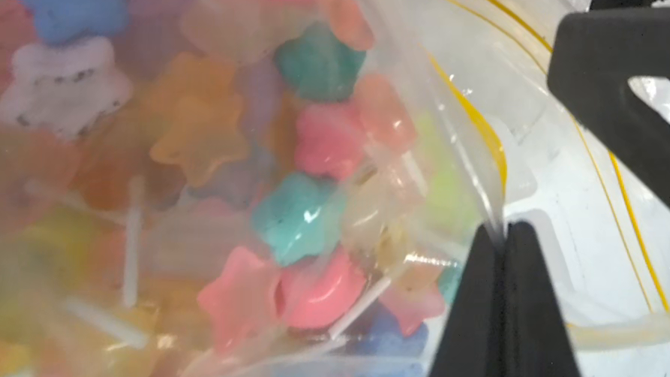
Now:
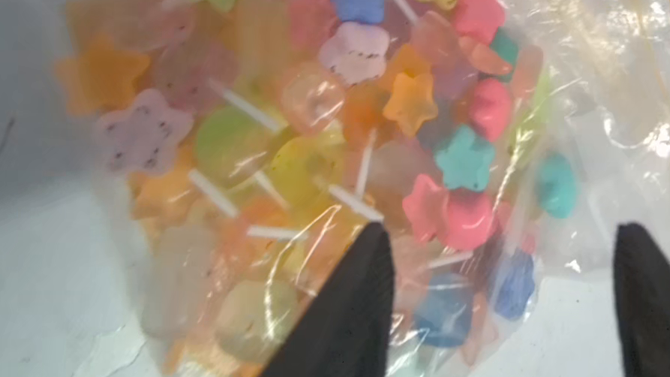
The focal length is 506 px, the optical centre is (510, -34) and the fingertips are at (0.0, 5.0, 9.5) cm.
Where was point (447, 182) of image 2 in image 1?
[275, 253]
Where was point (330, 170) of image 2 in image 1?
[64, 273]
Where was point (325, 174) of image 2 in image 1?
[56, 282]
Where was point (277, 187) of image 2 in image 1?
out of view
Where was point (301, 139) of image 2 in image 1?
[3, 237]
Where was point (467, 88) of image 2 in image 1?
[295, 97]
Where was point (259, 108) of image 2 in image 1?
out of view
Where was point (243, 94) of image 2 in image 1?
out of view
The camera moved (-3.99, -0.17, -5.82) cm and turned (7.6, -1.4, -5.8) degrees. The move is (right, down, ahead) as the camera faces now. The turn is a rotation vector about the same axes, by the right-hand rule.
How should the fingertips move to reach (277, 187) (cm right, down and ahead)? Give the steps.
Same point in image 1: out of view, so can't triangulate
Estimated depth ≈ 16.7 cm
Right of the camera ≈ -7.7 cm
Down from the camera ≈ 6.8 cm
Offset = (right, down, depth) − fingertips = (-7.7, 6.8, 16.7) − (0.0, 5.0, 9.5) = (-7.7, 1.8, 7.2) cm
Between the fingers? no
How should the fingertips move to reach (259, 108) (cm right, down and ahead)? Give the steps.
Same point in image 1: out of view, so can't triangulate
Estimated depth ≈ 16.8 cm
Right of the camera ≈ -8.3 cm
Down from the camera ≈ 4.4 cm
Offset = (right, down, depth) − fingertips = (-8.3, 4.4, 16.8) − (0.0, 5.0, 9.5) = (-8.3, -0.6, 7.3) cm
Between the fingers? no
